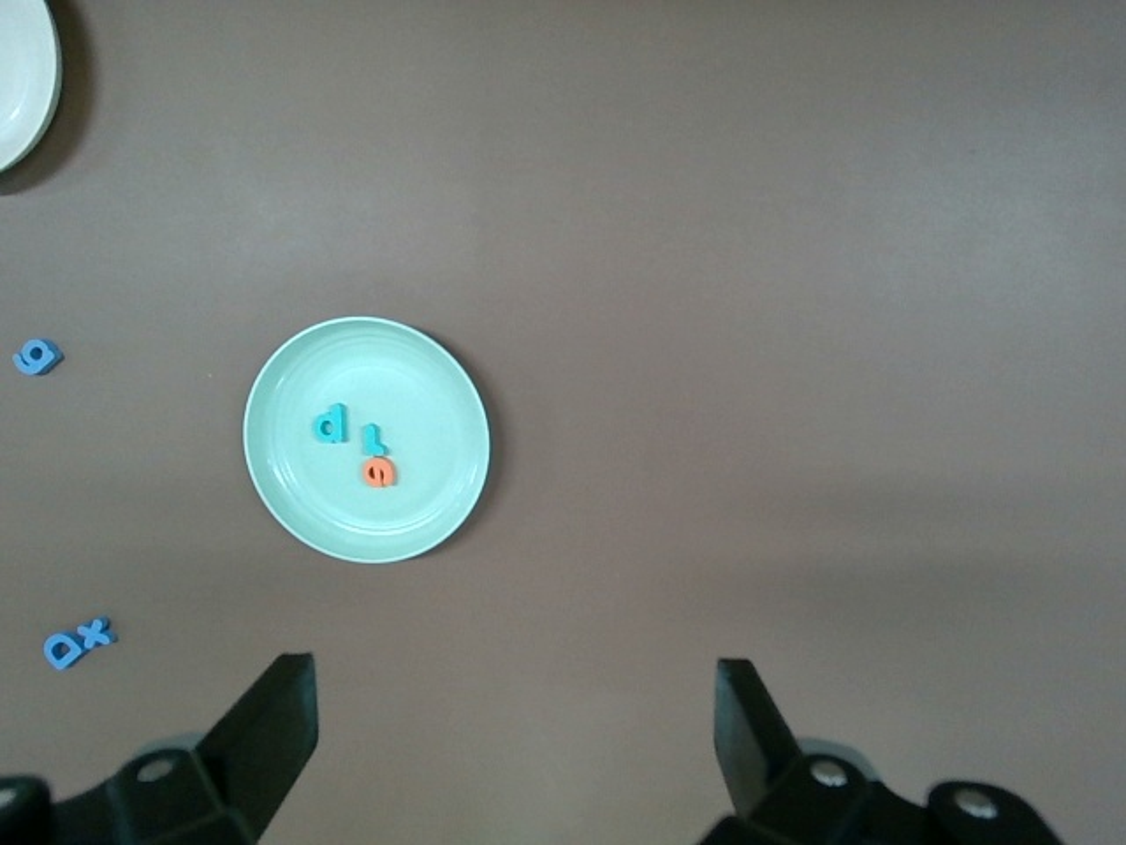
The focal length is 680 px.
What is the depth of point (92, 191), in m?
0.546
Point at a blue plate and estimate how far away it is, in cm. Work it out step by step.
Position in the image: (396, 382)
Endpoints: (243, 440), (488, 440)
Size in pixels = 488 - 243 = 245 px
True size ≈ 19.8 cm
Depth = focal length × true size / size in pixels = 680 × 19.8 / 245 = 55.0 cm
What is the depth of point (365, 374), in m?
0.553
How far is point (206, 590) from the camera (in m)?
0.593
